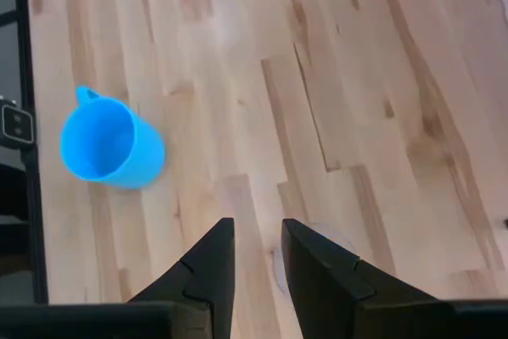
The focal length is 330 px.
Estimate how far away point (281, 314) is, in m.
0.35
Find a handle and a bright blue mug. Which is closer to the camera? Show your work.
Handle: pixel (87, 95), depth ≈ 35.6 cm
Bright blue mug: pixel (111, 146), depth ≈ 40.2 cm
Comparison: 35.6 < 40.2
Closer to the camera: handle
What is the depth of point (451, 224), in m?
0.34
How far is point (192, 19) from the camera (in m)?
0.43
